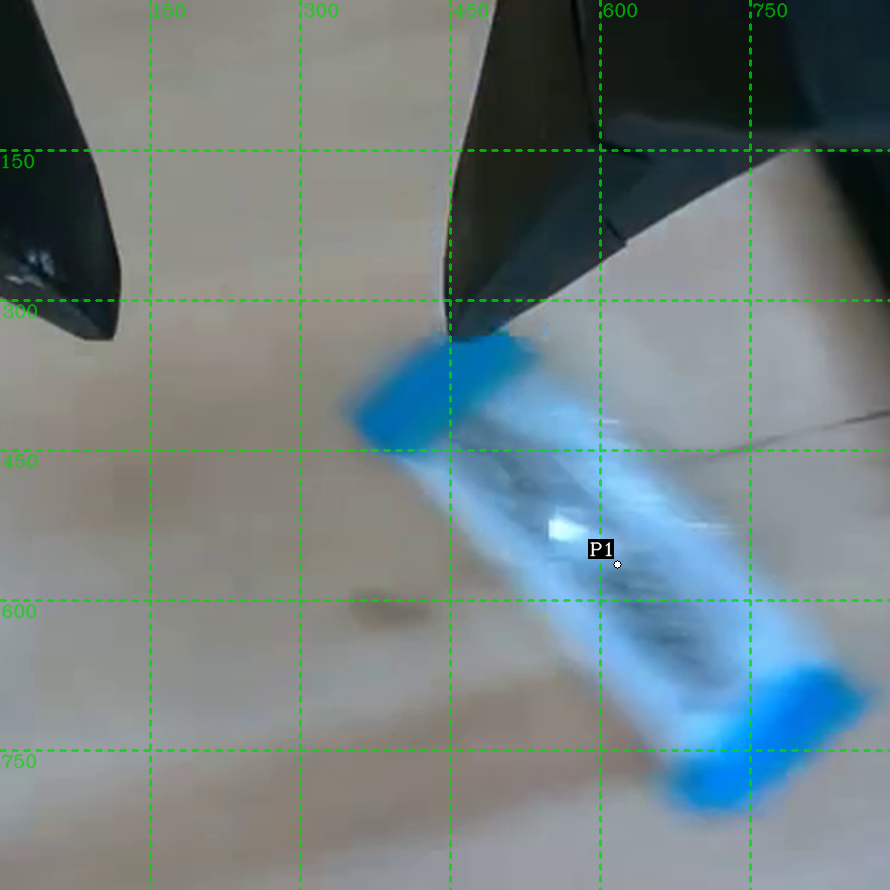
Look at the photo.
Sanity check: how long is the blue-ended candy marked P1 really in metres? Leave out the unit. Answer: 0.100
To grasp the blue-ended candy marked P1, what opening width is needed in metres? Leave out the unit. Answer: 0.036
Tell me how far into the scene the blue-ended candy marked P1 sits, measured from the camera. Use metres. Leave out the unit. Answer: 0.146
